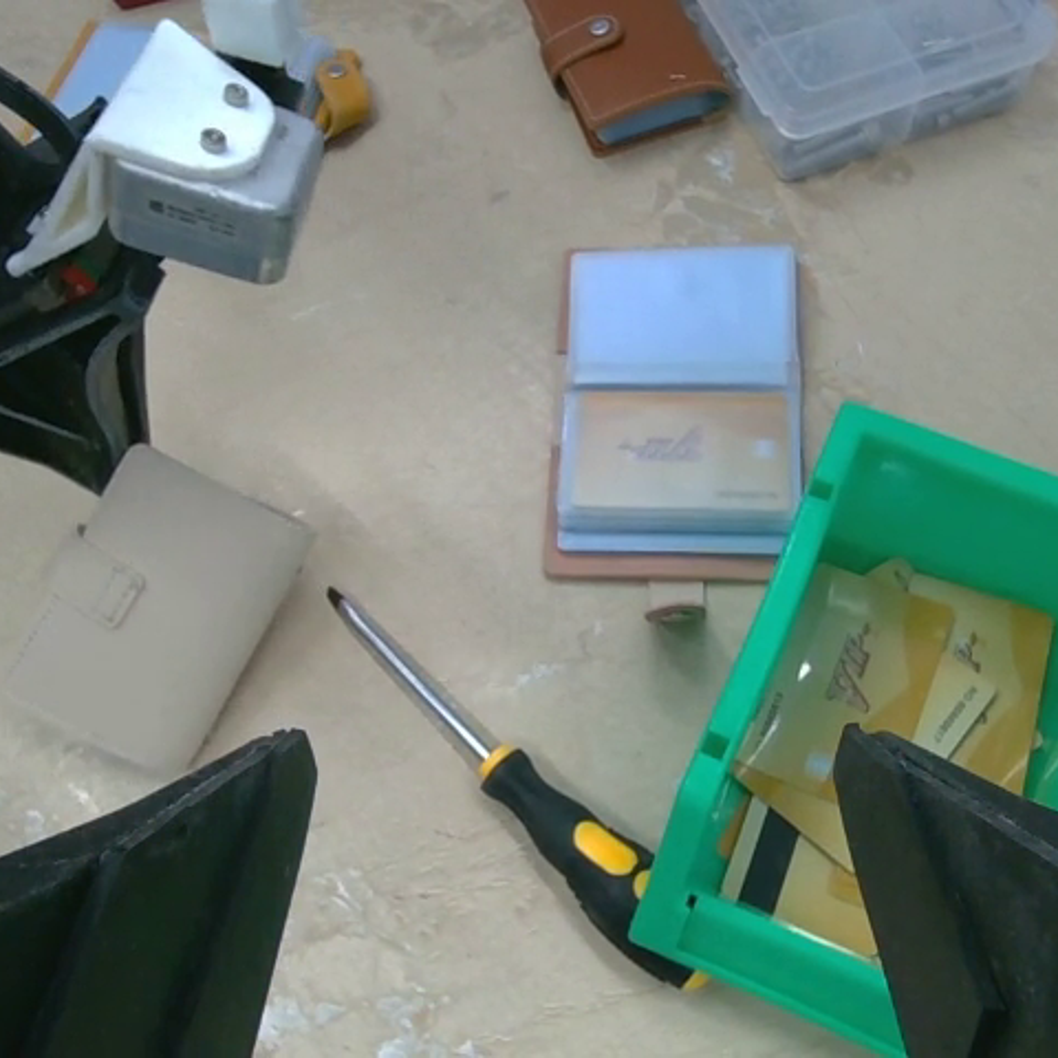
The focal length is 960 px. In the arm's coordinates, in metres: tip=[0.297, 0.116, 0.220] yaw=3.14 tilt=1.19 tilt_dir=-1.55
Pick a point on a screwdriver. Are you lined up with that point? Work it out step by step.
Screwdriver: at (600, 860)
Spot straight below the gripper: (616, 825)
Gap right in the image: about -0.005 m
Gap up in the image: about -0.012 m
Image right, in the arm's axes = (cos(yaw), sin(yaw)) = (cos(3.14), sin(3.14)) = (-1.000, 0.002)
Image up, in the arm's axes = (-sin(yaw), cos(yaw)) = (-0.002, -1.000)
Move = gap right * image right + gap up * image up = -0.005 * (-1.000, 0.002) + (-0.012) * (-0.002, -1.000) = (0.005, 0.012) m
Goal = tip + move = (0.297, 0.116) + (0.005, 0.012) = (0.302, 0.128) m
Length of the move = sqrt(0.005^2 + 0.012^2) = 0.013 m
Lined up (within 0.02 m)? 0.013 < 0.02, so yes
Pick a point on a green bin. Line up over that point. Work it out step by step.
Green bin: at (918, 497)
Spot straight below the gripper: (616, 825)
Gap right in the image: about 0.105 m
Gap up in the image: about 0.102 m
Image right, in the arm's axes = (cos(yaw), sin(yaw)) = (cos(3.14), sin(3.14)) = (-1.000, 0.002)
Image up, in the arm's axes = (-sin(yaw), cos(yaw)) = (-0.002, -1.000)
Move = gap right * image right + gap up * image up = 0.105 * (-1.000, 0.002) + 0.102 * (-0.002, -1.000) = (-0.105, -0.102) m
Goal = tip + move = (0.297, 0.116) + (-0.105, -0.102) = (0.192, 0.014) m
Length of the move = sqrt((-0.105)^2 + (-0.102)^2) = 0.146 m
Lined up to begin with (within 0.02 m)? 0.146 >= 0.02, so no
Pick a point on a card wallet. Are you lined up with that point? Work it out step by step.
Card wallet: at (631, 67)
Spot straight below the gripper: (616, 825)
Gap right in the image: about 0.012 m
Gap up in the image: about 0.348 m
Image right, in the arm's axes = (cos(yaw), sin(yaw)) = (cos(3.14), sin(3.14)) = (-1.000, 0.002)
Image up, in the arm's axes = (-sin(yaw), cos(yaw)) = (-0.002, -1.000)
Move = gap right * image right + gap up * image up = 0.012 * (-1.000, 0.002) + 0.348 * (-0.002, -1.000) = (-0.013, -0.348) m
Goal = tip + move = (0.297, 0.116) + (-0.013, -0.348) = (0.284, -0.232) m
Length of the move = sqrt((-0.013)^2 + (-0.348)^2) = 0.348 m
Lined up (within 0.02 m)? 0.348 >= 0.02, so no
